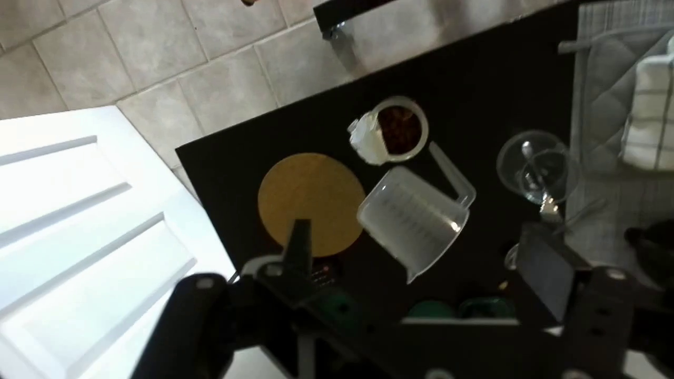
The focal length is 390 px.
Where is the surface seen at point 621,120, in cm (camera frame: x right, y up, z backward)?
(38.0, 9.6, -52.2)

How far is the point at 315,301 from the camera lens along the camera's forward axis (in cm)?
9.3

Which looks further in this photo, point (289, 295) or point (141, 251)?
point (141, 251)

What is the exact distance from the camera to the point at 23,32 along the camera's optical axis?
4.684ft

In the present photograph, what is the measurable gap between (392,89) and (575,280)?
47.8cm

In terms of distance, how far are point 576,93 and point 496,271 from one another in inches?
11.61

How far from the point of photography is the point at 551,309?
134 mm

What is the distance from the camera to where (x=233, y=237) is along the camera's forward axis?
68.6cm

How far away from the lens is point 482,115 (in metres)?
0.558

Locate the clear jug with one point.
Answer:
(413, 221)

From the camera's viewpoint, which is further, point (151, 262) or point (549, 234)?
point (151, 262)

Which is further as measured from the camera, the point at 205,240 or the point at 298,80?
the point at 205,240

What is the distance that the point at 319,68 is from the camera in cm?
131.9

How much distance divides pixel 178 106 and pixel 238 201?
955mm

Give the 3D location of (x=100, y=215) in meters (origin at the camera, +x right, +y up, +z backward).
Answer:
(-0.718, -0.073, -1.163)

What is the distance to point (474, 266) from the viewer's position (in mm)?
640

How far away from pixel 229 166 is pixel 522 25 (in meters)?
0.479

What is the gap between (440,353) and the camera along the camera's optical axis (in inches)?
3.02
